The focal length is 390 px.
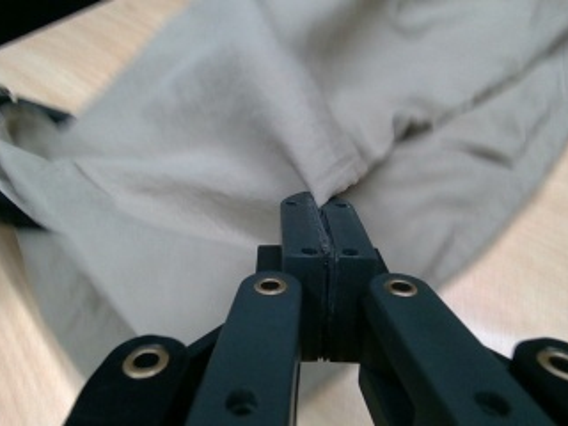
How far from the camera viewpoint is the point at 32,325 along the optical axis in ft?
0.597

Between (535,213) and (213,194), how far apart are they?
162 millimetres

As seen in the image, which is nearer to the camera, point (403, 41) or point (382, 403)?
point (382, 403)

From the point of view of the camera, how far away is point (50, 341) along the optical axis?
175 mm

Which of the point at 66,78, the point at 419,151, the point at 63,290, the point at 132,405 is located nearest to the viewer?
the point at 132,405

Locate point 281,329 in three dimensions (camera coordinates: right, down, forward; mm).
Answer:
(0, 19, 62)

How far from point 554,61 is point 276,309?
29.0 cm

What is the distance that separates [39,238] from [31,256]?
0.40 inches

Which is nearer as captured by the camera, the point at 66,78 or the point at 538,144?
the point at 538,144

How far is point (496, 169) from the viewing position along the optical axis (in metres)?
0.208

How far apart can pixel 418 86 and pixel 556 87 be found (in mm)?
87

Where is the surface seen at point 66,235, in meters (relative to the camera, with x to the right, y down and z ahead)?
(-0.111, 0.011, 0.195)

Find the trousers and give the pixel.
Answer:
(332, 107)

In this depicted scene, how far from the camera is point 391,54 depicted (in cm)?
26.8

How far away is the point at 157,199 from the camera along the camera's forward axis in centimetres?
20.8

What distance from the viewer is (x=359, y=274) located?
0.082 m

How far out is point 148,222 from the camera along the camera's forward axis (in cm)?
20.4

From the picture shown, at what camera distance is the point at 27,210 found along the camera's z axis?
191 mm
